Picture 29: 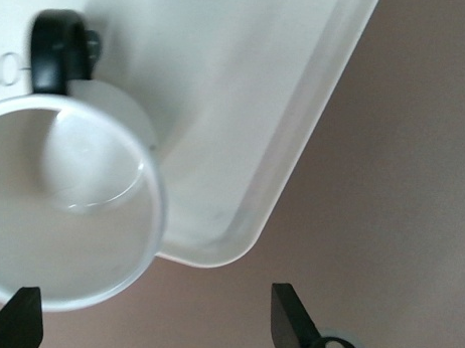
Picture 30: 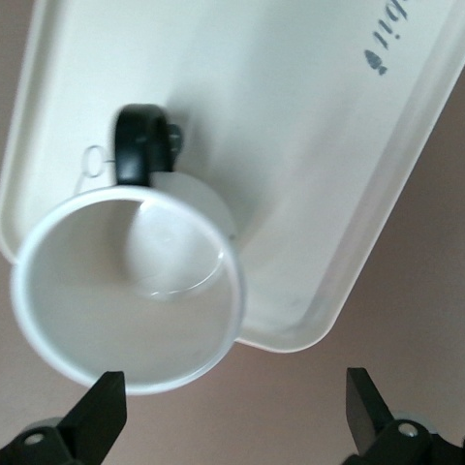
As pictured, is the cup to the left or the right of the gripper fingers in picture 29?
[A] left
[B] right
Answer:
A
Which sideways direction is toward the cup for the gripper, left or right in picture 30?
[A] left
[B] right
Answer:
A
